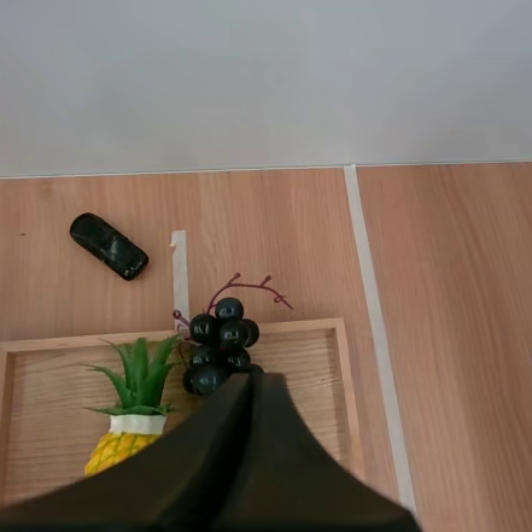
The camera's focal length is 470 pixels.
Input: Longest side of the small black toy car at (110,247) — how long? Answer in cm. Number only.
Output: 6.9
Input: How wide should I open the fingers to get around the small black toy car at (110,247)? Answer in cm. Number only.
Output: 2.7
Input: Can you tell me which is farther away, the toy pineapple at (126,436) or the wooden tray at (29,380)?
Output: wooden tray
